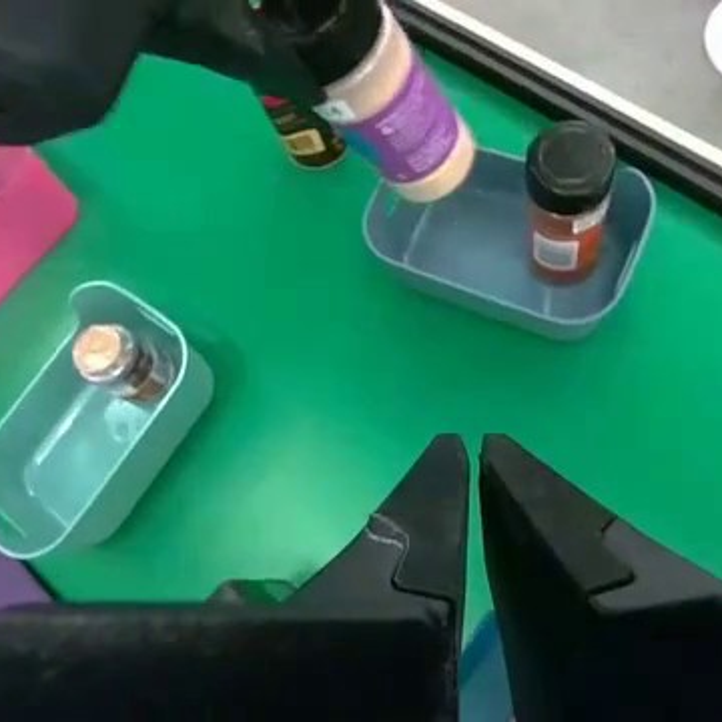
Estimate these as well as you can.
Operator: Which is the more distant of the black-lidded jar at (570, 169) and the pale teal bin? Reply in plain English.
Robot: That's the pale teal bin.
Operator: Give your best guess for how wide the black-lidded jar at (570, 169) is. Give it in centimetres. Roughly is fine. Reply in plain English.
Robot: It's about 4 cm across.
Operator: Find the distance between the small grey-blue tray and the camera. Give it in centimetres. Roughly is fine. Reply in plain English.
Robot: 43 cm, roughly.
